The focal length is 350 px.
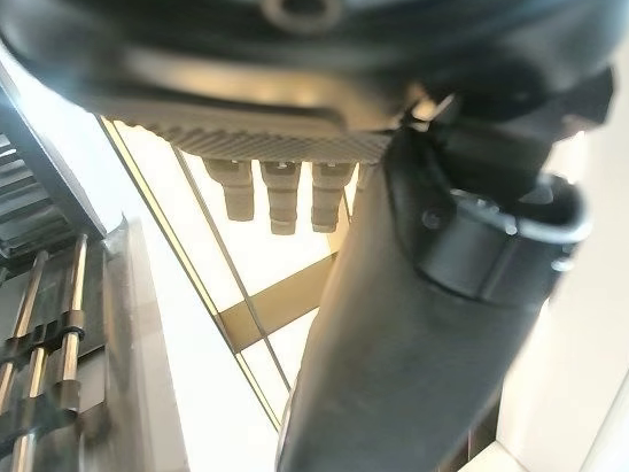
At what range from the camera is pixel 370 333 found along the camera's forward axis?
0.212ft

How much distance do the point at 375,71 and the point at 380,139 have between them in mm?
16

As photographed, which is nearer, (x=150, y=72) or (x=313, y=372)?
(x=150, y=72)

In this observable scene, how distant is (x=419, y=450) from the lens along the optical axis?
0.244ft

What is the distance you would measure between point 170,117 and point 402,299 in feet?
0.172

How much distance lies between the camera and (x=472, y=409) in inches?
2.65

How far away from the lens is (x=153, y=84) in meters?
0.055

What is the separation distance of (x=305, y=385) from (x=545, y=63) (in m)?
0.073

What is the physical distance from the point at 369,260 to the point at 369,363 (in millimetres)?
22

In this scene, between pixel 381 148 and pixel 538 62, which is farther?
pixel 381 148

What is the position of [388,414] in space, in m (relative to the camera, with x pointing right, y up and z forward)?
(0.015, -0.038, 0.071)

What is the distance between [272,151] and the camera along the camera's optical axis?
0.263 feet

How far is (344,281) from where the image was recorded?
6.7cm

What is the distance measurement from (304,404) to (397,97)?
0.220ft

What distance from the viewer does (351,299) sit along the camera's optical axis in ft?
0.214

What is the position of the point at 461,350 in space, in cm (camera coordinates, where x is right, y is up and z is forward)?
(2.6, -2.1, 6.1)

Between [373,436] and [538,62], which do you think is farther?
[373,436]

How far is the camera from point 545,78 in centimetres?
5.0

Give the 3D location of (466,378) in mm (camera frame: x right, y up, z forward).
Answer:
(28, -27, 64)

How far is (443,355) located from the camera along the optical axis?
0.062 meters

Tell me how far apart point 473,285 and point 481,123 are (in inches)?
0.97
